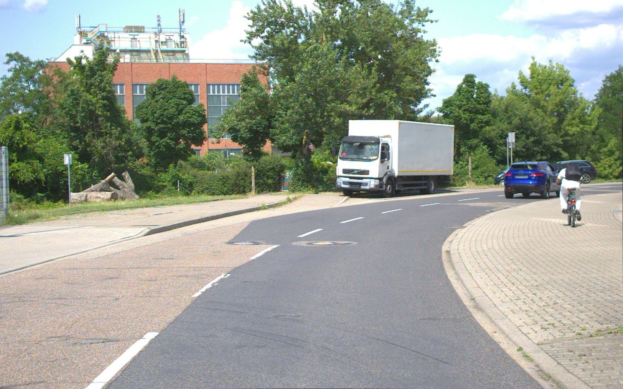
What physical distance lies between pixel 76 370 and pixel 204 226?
20.3 metres

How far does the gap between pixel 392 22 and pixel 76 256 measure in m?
36.9

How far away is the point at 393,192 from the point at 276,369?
4217 centimetres

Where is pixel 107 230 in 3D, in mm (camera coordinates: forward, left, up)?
(26055, 4738, -922)

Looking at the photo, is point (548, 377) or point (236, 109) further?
point (236, 109)

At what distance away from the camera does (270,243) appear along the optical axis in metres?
23.3

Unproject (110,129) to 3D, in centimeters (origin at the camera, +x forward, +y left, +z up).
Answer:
(6262, 1119, 343)

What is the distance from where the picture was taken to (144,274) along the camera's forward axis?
16697 millimetres

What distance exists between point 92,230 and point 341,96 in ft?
91.7

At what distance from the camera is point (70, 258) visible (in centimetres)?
1998

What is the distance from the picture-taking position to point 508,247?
21533 millimetres

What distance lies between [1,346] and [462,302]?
5.63m

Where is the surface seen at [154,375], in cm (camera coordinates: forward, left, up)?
(852, 118, -141)

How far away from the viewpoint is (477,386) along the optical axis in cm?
806

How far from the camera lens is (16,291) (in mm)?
14516

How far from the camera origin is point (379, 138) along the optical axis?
165ft

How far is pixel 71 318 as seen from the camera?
461 inches

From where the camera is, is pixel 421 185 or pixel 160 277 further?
pixel 421 185

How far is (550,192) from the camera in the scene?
4875 centimetres

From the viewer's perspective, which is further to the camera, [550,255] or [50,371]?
[550,255]

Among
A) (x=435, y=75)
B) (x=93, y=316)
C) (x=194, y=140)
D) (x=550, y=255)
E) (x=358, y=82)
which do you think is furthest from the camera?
(x=194, y=140)

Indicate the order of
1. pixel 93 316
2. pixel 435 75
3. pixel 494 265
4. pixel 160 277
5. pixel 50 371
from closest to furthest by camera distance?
pixel 50 371 → pixel 93 316 → pixel 160 277 → pixel 494 265 → pixel 435 75

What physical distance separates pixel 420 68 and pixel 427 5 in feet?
15.7
